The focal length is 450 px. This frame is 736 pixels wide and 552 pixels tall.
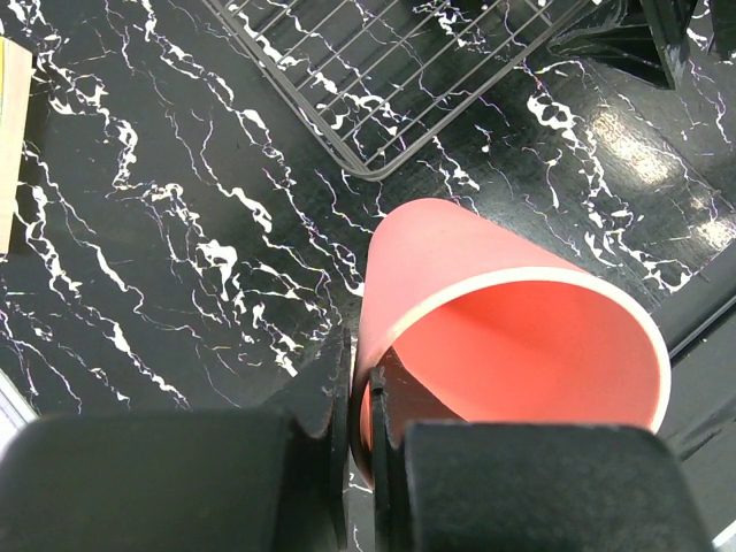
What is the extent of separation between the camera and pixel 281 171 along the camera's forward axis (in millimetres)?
405

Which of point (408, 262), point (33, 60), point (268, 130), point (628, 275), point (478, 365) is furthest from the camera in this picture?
point (33, 60)

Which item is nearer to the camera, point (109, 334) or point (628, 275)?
point (628, 275)

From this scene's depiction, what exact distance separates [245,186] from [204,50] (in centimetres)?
13.7

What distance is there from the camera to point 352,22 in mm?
401

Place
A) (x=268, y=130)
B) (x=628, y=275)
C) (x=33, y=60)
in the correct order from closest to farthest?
(x=628, y=275) → (x=268, y=130) → (x=33, y=60)

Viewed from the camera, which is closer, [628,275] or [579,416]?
[579,416]

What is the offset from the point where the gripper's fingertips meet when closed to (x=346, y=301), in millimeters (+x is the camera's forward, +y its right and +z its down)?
(247, -18, 0)

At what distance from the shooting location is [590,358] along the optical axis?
14.4 cm

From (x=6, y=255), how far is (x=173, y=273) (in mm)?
173

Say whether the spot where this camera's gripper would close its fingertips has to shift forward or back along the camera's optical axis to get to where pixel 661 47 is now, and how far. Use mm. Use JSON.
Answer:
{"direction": "forward", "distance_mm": 68}

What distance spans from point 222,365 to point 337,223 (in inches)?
6.50

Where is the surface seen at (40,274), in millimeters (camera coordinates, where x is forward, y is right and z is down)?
(426, -316, -6)

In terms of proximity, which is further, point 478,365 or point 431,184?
point 431,184

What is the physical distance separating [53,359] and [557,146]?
50.1 centimetres

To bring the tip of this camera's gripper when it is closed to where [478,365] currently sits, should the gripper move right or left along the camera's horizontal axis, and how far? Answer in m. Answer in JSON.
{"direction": "right", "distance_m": 0.048}

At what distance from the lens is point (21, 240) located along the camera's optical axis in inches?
16.90

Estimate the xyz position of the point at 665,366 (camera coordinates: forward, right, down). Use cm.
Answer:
(11.5, 7.7, 2.2)

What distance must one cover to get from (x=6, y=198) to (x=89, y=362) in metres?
0.176

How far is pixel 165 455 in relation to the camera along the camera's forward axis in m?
0.032

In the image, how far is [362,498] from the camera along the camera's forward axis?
1.283 feet

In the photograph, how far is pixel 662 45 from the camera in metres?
0.214

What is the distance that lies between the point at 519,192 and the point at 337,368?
323 mm

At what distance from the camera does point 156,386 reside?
41.2cm

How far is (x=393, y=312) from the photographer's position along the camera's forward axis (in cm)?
11.0

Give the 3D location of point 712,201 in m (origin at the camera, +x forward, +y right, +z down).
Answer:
(0.367, 0.284, -0.065)

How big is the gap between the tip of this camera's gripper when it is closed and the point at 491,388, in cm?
6.1
